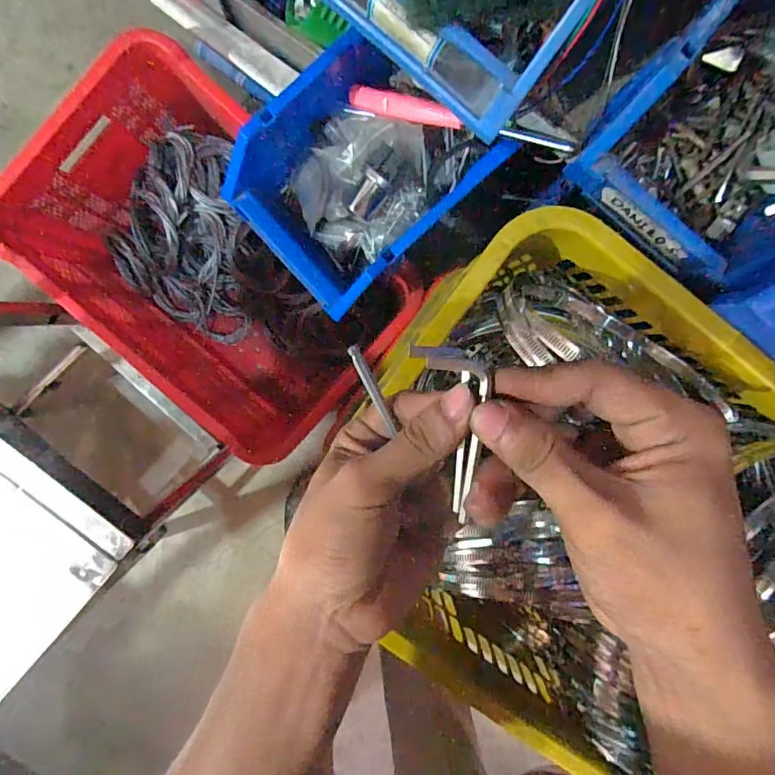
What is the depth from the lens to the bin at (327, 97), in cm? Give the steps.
Opposite edges: (330, 317), (516, 142)
Actual size parallel to the image plane ≈ 28.9 cm
Size in the image = √((516 − 330)² + (317 − 142)²) = 255 px
Focal length ≈ 470 px
Distance from the camera = focal length × actual size / size in the image = 470 × 28.9 / 255 = 53.3 cm
